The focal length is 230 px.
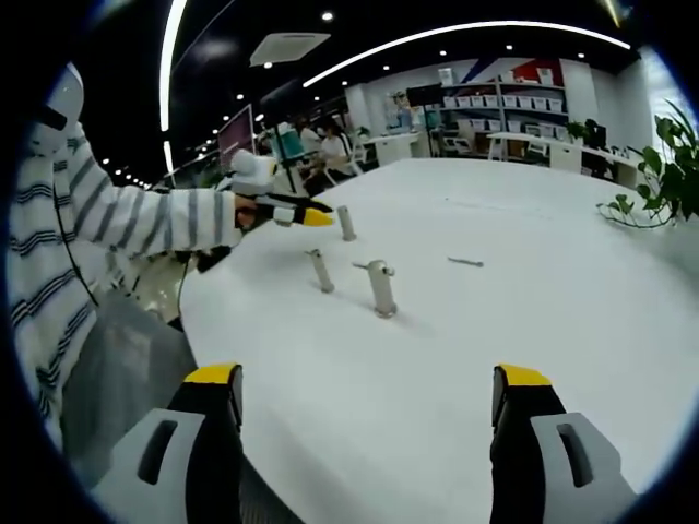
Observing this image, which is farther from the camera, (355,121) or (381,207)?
(355,121)

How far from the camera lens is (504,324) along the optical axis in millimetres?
202

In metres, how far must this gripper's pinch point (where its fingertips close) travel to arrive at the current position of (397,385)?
0.076

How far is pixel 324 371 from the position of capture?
0.690 ft

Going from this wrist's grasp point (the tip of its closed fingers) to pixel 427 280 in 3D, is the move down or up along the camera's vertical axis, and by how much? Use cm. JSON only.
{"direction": "up", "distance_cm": 4.4}

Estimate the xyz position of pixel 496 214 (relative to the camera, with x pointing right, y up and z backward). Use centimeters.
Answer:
(27.5, 10.6, -40.5)

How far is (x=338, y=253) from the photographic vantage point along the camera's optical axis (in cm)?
40.5

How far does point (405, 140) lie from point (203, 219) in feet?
11.550

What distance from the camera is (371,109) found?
485.2cm

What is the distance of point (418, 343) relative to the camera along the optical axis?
21.5 centimetres

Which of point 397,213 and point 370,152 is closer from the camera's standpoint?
point 397,213

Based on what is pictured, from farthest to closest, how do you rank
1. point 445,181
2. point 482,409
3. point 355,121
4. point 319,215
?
1. point 355,121
2. point 445,181
3. point 319,215
4. point 482,409

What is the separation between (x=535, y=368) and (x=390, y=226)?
14.22 inches

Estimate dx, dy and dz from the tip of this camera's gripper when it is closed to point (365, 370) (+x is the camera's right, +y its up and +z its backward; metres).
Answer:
(0.000, -0.036, -0.077)

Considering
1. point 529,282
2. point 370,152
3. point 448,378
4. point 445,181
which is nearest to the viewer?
point 448,378

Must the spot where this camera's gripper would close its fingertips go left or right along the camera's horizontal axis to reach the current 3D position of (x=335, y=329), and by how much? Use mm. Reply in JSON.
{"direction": "left", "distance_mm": 32}

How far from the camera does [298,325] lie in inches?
10.72

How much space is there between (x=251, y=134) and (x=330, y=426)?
2.752ft

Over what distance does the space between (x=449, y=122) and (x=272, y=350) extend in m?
5.417

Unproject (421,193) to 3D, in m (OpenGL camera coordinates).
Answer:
(0.162, 0.196, -0.588)

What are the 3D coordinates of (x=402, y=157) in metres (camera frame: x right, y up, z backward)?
(0.631, 1.644, -3.193)

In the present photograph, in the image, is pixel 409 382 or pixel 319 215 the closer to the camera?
pixel 409 382

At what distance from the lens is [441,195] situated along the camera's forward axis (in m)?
0.545

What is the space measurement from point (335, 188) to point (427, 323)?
72.1 centimetres

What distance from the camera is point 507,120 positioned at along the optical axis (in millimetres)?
3222

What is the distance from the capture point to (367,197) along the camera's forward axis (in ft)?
2.137

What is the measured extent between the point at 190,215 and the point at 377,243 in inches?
12.83
